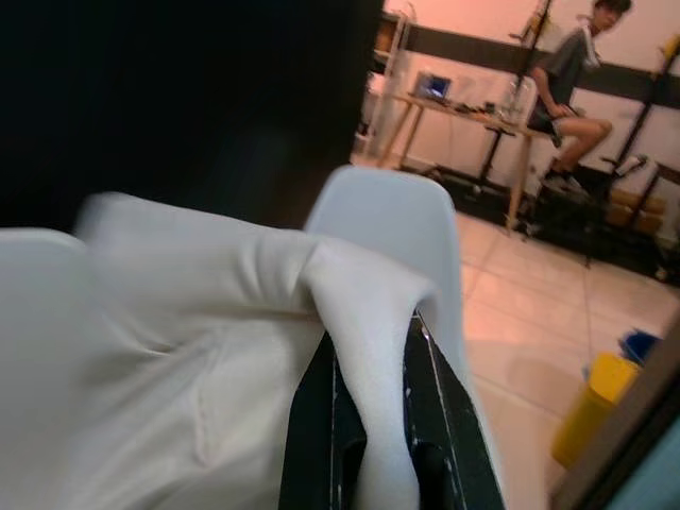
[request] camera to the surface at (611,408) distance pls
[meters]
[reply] 0.978 meters
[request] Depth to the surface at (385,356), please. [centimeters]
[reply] 7.6 centimeters
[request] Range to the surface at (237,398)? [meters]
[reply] 0.109 meters
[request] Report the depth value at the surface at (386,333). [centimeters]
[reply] 7.9 centimeters
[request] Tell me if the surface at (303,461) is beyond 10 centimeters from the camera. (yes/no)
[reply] No
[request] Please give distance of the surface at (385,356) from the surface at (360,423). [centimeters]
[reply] 1.2 centimeters
